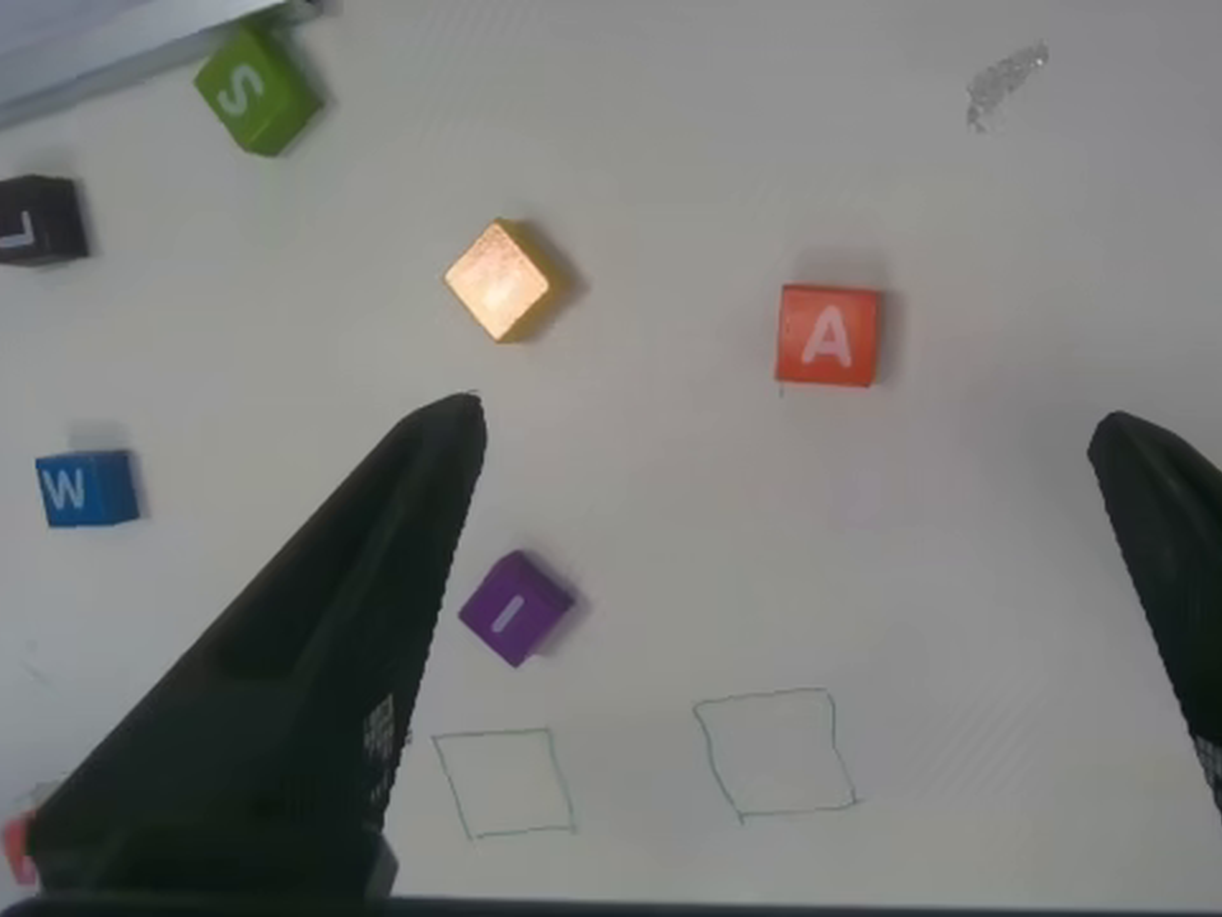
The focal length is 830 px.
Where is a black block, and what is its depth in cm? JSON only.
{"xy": [29, 205], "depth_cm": 30.7}
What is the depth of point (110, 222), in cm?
31.9
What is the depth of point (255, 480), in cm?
32.6
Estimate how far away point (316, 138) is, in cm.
29.4
